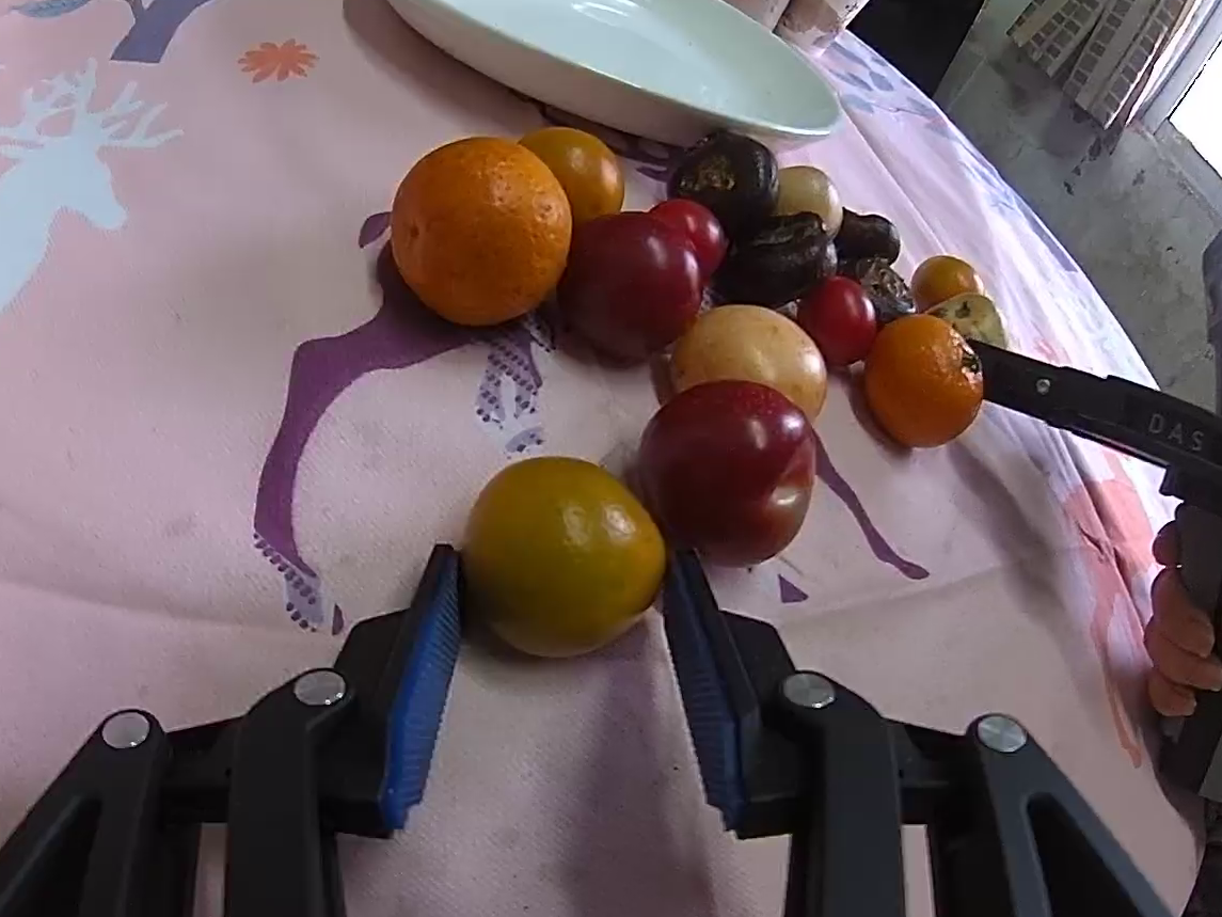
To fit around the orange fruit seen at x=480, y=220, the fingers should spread 44 millimetres.
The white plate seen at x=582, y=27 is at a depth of 317 millimetres.
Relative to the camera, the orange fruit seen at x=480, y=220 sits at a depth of 143 millimetres.
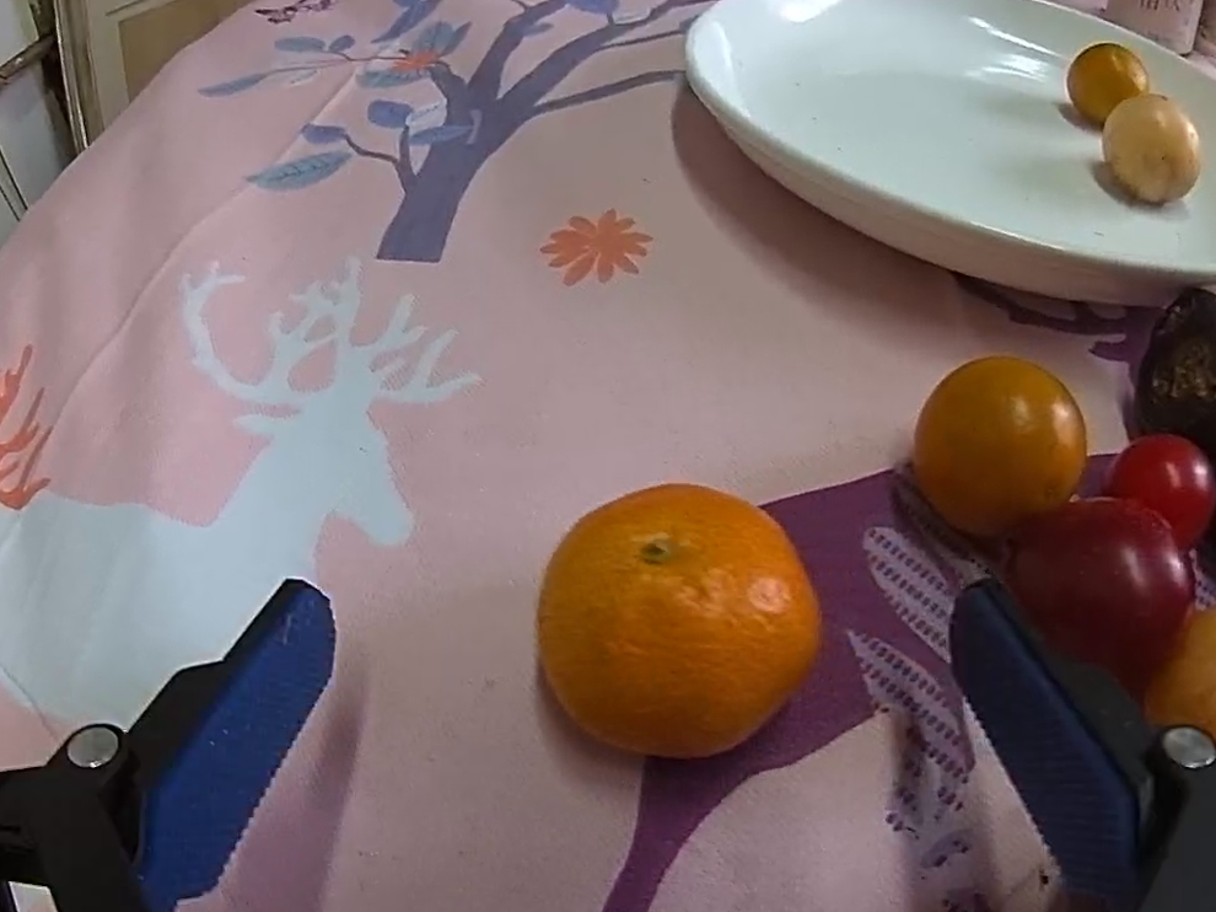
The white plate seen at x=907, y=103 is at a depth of 281 millimetres.
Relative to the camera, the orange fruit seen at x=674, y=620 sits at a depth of 109 millimetres.
